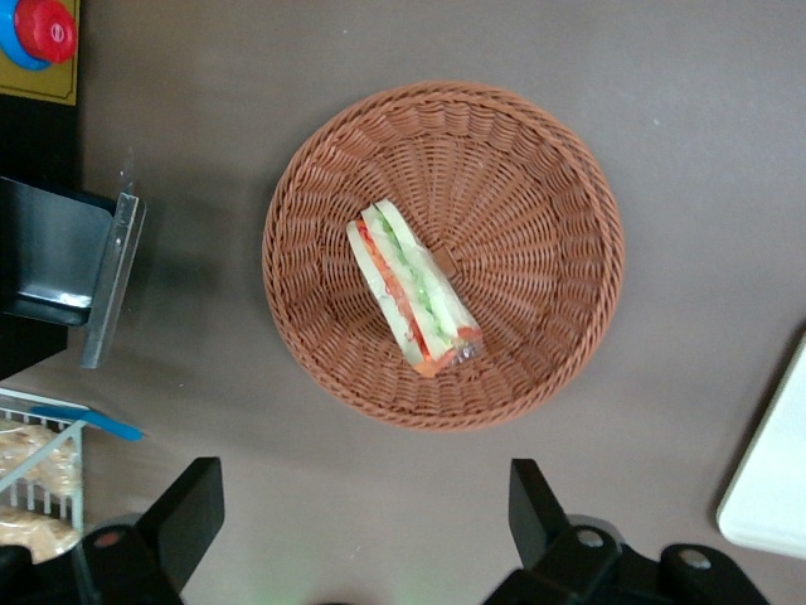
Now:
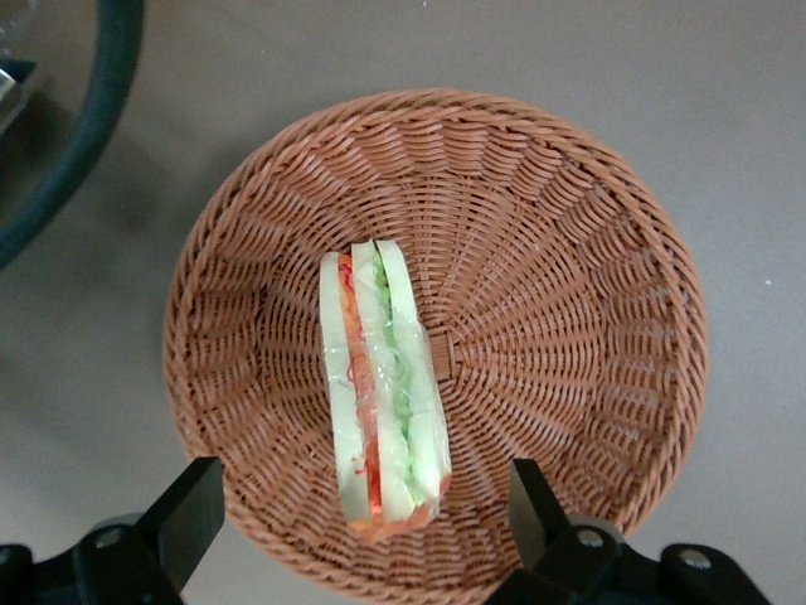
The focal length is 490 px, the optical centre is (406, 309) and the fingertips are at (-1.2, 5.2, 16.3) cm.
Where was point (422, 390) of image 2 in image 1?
[431, 282]
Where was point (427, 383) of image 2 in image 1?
[434, 278]
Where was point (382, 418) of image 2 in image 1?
[414, 306]
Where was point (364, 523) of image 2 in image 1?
[422, 364]
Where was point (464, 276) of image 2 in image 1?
[440, 203]
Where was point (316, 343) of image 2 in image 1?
[364, 283]
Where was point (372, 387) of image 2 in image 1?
[402, 292]
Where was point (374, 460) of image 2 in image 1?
[417, 331]
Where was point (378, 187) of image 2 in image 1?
[363, 167]
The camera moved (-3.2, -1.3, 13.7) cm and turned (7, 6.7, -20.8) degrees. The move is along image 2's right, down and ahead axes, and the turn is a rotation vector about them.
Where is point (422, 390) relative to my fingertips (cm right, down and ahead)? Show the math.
Match in image 1: (431, 282)
Lens distortion: small
Corrected for the turn = (431, 282) rotated by (-7, -6.7, 20.8) degrees = (372, 341)
Parallax in x = 372 − 422 = -50 px
Pixels from centre = 372 − 406 = -34 px
Depth = (focal length × move right − pixels from centre × move ahead) ÷ parallax = (490 × (-3.2) − (-34) × 13.7) ÷ (-50) = (-1568 − (-465.8)) ÷ (-50) = -1102.2 ÷ (-50) = 22.0 cm
Right of the camera = (x − centre x) × depth ÷ focal length = (422 − 406) × 22.0 ÷ 490 = 0.7 cm
Down from the camera = (y − centre y) × depth ÷ focal length = (390 − 309) × 22.0 ÷ 490 = 3.6 cm
From the fingertips = (right, down, depth) − fingertips = (0.7, 3.6, 22.0) − (-1.2, 5.2, 16.3) = (1.9, -1.6, 5.7) cm
Between the fingers? no
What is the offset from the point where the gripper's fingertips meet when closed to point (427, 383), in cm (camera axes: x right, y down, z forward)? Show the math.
Match in image 1: (434, 278)
Lens distortion: small
Corrected for the turn = (434, 278) rotated by (-7, -6.7, 20.8) degrees = (376, 338)
Parallax in x = 376 − 427 = -51 px
Pixels from centre = 376 − 406 = -30 px
Depth = (focal length × move right − pixels from centre × move ahead) ÷ parallax = (490 × (-3.2) − (-30) × 13.7) ÷ (-51) = (-1568 − (-411)) ÷ (-51) = -1157 ÷ (-51) = 22.7 cm
Right of the camera = (x − centre x) × depth ÷ focal length = (427 − 406) × 22.7 ÷ 490 = 1.0 cm
Down from the camera = (y − centre y) × depth ÷ focal length = (383 − 309) × 22.7 ÷ 490 = 3.4 cm
From the fingertips = (right, down, depth) − fingertips = (1.0, 3.4, 22.7) − (-1.2, 5.2, 16.3) = (2.2, -1.8, 6.4) cm
Between the fingers? no
